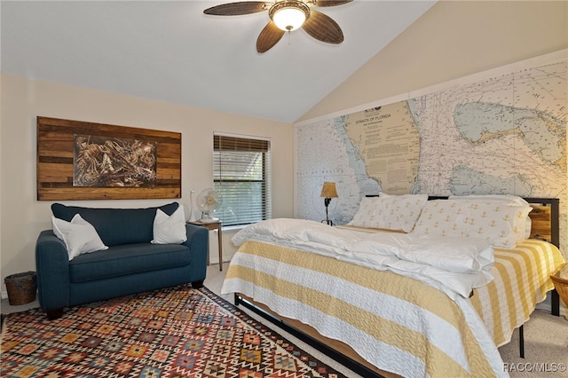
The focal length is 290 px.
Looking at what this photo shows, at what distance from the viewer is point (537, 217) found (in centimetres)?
263

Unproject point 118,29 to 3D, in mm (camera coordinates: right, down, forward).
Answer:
(-1552, -1494, 2742)

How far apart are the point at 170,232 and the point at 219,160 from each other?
1.50m

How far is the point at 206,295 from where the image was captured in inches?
120

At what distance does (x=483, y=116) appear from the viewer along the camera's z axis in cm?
299

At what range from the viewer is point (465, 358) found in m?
1.26

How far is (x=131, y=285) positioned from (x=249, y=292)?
1257 mm

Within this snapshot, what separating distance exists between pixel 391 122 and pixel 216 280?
298 centimetres

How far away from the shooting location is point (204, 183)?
4.30m

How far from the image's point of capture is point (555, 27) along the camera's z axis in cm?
257

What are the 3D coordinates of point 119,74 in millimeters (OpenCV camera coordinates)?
(-1859, -1288, 3301)

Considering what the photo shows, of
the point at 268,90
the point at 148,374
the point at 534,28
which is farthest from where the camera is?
the point at 268,90

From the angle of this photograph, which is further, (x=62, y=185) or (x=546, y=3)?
(x=62, y=185)

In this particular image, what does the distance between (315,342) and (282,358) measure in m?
0.24

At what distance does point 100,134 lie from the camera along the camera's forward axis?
11.4 ft

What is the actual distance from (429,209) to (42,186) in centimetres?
406

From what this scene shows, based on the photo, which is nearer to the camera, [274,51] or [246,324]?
[246,324]

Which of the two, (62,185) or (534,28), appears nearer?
(534,28)

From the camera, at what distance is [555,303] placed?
2.52 metres

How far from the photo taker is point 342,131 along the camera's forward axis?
4.39 m

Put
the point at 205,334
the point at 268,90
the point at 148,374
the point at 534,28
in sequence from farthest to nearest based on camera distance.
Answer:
the point at 268,90, the point at 534,28, the point at 205,334, the point at 148,374

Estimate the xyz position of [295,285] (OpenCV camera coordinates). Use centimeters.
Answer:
(8, 67, 204)

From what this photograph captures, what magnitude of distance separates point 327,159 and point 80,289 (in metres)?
3.49
